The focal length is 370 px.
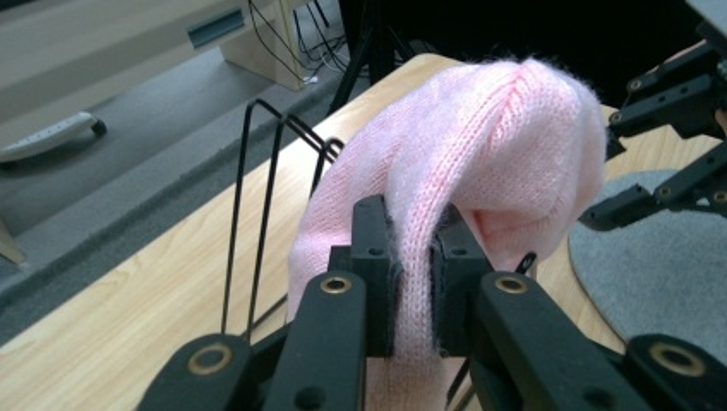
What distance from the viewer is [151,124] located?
1.549 m

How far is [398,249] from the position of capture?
0.286 feet

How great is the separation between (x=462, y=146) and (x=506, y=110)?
0.053 ft

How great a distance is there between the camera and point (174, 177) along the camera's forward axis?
4.316ft

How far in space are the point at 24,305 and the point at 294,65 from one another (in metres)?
1.221

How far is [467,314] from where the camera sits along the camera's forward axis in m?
0.079

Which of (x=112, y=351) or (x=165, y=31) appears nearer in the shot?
(x=112, y=351)

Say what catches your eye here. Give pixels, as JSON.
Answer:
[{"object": "pink knitted wool hat", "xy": [480, 163]}]

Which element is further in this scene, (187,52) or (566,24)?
(187,52)

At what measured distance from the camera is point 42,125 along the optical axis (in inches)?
40.15

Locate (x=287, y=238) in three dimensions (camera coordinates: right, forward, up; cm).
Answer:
(-7.1, 35.3, -3.3)

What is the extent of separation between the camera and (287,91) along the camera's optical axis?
5.404 feet

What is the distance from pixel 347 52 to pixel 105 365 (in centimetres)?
178.4

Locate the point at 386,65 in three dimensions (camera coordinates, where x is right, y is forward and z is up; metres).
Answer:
(0.095, 1.456, 0.545)

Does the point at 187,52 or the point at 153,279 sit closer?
the point at 153,279

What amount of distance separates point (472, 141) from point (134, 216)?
1.357 metres

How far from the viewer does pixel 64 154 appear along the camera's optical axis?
1.457 meters

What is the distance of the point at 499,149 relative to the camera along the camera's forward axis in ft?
0.313
